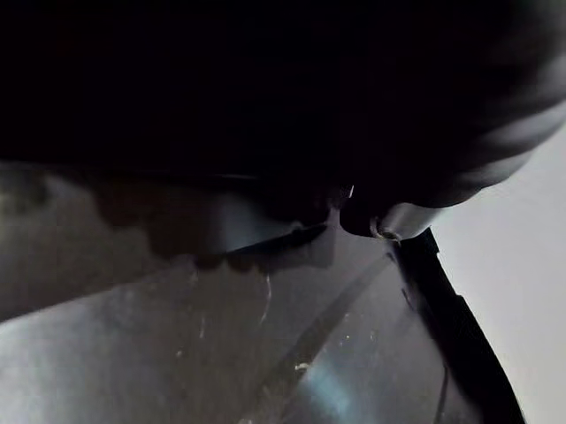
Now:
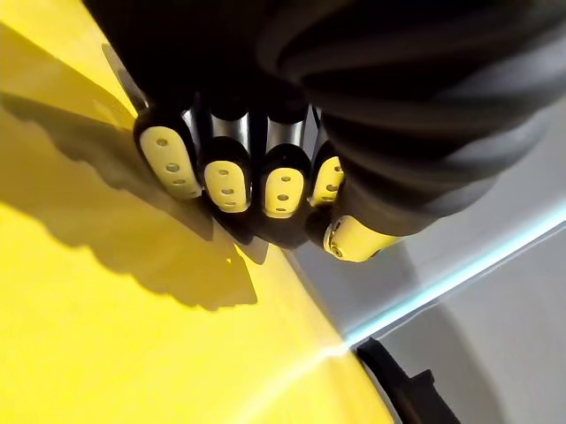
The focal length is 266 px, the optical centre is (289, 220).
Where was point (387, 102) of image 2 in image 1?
moved
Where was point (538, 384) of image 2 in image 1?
out of view
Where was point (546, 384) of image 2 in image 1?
out of view
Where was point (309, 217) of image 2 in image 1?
moved
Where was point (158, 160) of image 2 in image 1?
moved
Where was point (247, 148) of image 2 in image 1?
moved
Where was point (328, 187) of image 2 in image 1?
moved
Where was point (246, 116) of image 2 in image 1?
moved
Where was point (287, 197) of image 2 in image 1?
moved
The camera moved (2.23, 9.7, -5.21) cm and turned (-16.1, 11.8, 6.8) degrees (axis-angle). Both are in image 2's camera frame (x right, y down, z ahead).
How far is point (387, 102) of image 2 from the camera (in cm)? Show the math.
In image 1: it moved, so can't triangulate
Estimated depth ≈ 8.8 cm
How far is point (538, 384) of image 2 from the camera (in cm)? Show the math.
In image 1: out of view, so can't triangulate
Estimated depth ≈ 87.0 cm
